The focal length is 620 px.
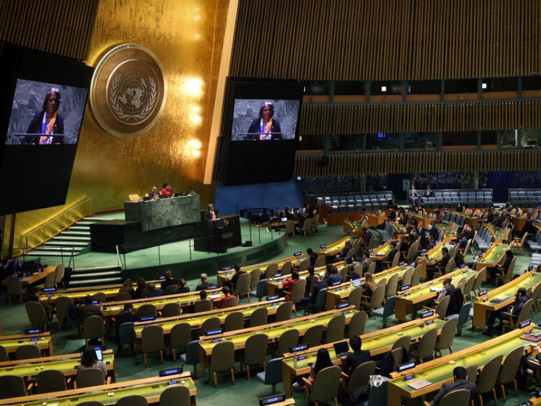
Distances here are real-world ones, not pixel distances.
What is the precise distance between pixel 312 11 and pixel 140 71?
830 cm

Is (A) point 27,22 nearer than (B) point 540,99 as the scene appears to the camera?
Yes

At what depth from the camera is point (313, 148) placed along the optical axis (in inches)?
1168

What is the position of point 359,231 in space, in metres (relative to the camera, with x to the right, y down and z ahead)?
(3.29, 1.05, 22.56)

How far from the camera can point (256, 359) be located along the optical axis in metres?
9.53

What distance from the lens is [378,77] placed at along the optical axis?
90.9 ft

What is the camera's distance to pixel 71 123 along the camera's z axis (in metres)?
18.1

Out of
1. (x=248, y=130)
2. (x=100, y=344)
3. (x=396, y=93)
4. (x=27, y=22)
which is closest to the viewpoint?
(x=100, y=344)

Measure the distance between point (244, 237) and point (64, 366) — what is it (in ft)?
45.0

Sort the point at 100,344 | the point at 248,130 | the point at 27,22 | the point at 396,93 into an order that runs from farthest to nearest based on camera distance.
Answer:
the point at 396,93 → the point at 248,130 → the point at 27,22 → the point at 100,344

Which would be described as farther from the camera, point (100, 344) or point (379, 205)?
point (379, 205)

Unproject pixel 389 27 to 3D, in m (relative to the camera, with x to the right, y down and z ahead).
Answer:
(5.31, -7.86, 27.35)

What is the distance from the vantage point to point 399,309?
1218cm

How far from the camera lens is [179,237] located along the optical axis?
791 inches

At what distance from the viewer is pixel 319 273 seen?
1486 cm

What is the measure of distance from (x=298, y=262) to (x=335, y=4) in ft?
45.8

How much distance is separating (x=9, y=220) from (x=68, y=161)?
2.52m

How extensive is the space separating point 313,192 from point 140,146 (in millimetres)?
10159

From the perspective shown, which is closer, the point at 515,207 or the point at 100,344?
the point at 100,344

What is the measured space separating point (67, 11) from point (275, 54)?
10.2 metres

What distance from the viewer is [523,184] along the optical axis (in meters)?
30.9

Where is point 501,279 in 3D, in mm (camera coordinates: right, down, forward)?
(5950, 1980, 15608)

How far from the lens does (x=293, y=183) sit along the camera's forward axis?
97.0ft
